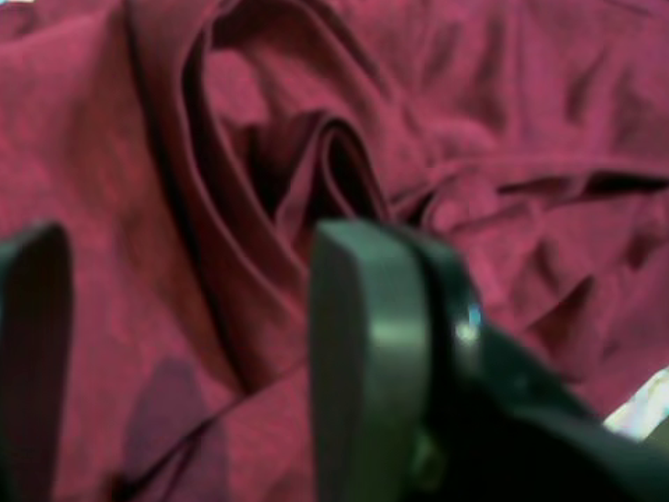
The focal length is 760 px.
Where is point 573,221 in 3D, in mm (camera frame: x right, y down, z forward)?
(82, -9, 286)

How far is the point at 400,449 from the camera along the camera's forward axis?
0.286 feet

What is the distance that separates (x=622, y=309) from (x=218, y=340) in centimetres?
16.3

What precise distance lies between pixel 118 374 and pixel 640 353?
203 millimetres

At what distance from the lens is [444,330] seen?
8.8cm

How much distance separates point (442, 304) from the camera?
9.0 cm

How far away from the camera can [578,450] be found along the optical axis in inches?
2.81

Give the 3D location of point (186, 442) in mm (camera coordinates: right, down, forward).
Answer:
(-39, 51, 194)

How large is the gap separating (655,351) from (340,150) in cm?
16.4

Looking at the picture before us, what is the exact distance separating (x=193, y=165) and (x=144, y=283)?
32mm

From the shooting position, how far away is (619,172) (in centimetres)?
29.6

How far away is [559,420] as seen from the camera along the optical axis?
7.8cm

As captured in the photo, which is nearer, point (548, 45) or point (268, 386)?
point (268, 386)

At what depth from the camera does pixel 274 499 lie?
0.659ft

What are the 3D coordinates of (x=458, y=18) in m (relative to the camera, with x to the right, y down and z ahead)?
(0.040, -0.078, 0.276)

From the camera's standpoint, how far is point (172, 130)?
7.21 inches

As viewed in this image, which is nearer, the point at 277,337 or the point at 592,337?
the point at 277,337

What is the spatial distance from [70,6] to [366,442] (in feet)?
0.552

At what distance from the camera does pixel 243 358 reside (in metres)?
0.205

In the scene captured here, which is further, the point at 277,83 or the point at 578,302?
the point at 578,302

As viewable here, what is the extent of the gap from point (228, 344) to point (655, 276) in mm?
181
